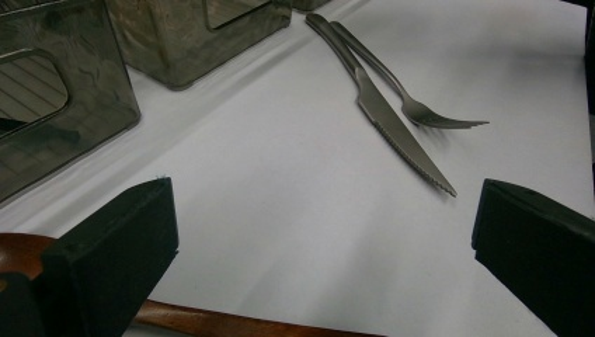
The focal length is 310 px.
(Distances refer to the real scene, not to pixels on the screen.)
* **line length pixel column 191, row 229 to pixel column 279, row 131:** 3.4 inches
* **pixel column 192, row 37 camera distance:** 7.9 inches
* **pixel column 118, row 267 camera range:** 2.5 inches
